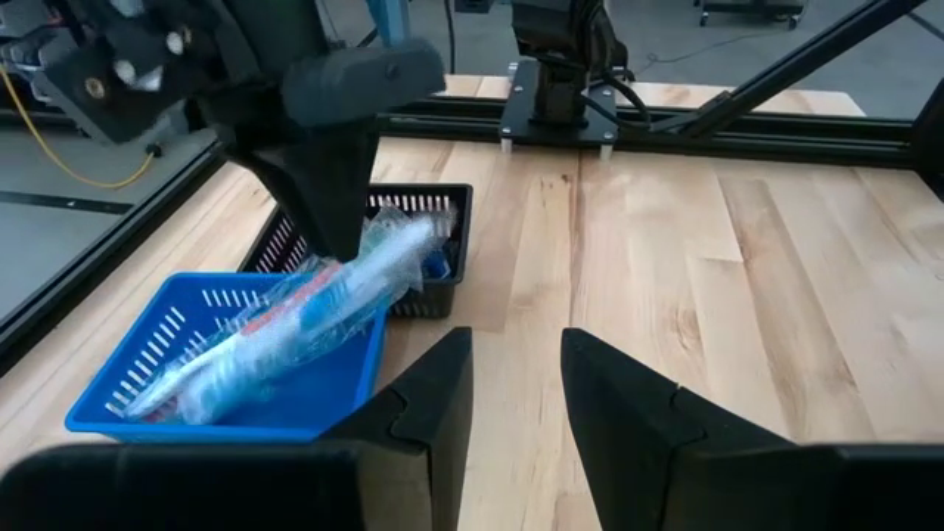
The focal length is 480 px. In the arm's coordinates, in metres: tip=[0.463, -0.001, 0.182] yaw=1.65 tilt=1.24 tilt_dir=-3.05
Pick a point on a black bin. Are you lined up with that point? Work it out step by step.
Black bin: at (280, 248)
Where the gripper would land if lowered vertically: below the picture
Error right in the picture ≈ -0.163 m
Error up in the picture ≈ 0.221 m
Picture right, in the arm's axes = (cos(yaw), sin(yaw)) = (cos(1.65), sin(1.65)) = (-0.079, 0.997)
Picture up, in the arm's axes = (-sin(yaw), cos(yaw)) = (-0.997, -0.079)
Move = error right * picture right + error up * picture up = -0.163 * (-0.079, 0.997) + 0.221 * (-0.997, -0.079) = (-0.207, -0.180) m
New position = tip + move = (0.463, -0.001) + (-0.207, -0.180) = (0.256, -0.181) m
Distance to move = sqrt((-0.207)^2 + (-0.180)^2) = 0.274 m
Lined up (within 0.02 m)? 0.274 >= 0.02, so no
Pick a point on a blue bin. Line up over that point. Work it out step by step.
Blue bin: at (201, 300)
Where the gripper would land if lowered vertically: below the picture
Error right in the picture ≈ -0.198 m
Error up in the picture ≈ 0.161 m
Picture right, in the arm's axes = (cos(yaw), sin(yaw)) = (cos(1.65), sin(1.65)) = (-0.079, 0.997)
Picture up, in the arm's axes = (-sin(yaw), cos(yaw)) = (-0.997, -0.079)
Move = error right * picture right + error up * picture up = -0.198 * (-0.079, 0.997) + 0.161 * (-0.997, -0.079) = (-0.145, -0.210) m
New position = tip + move = (0.463, -0.001) + (-0.145, -0.210) = (0.318, -0.211) m
Distance to move = sqrt((-0.145)^2 + (-0.210)^2) = 0.255 m
Lined up to begin with (within 0.02 m)? 0.255 >= 0.02, so no
